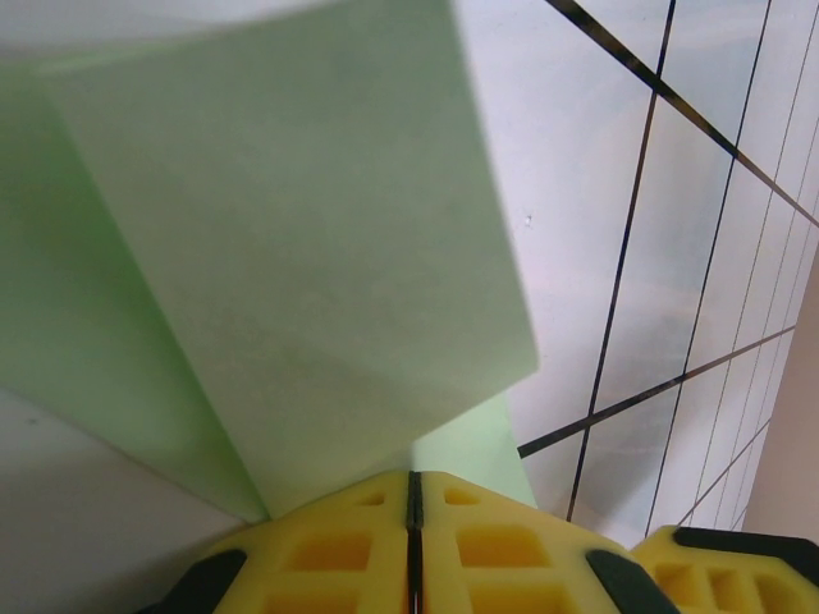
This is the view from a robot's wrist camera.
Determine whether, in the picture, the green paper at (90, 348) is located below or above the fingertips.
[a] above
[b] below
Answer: a
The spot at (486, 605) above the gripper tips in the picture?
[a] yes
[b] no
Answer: b
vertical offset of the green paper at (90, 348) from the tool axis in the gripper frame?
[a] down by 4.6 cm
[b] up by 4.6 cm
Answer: b
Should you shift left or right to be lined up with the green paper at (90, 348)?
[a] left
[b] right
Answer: a
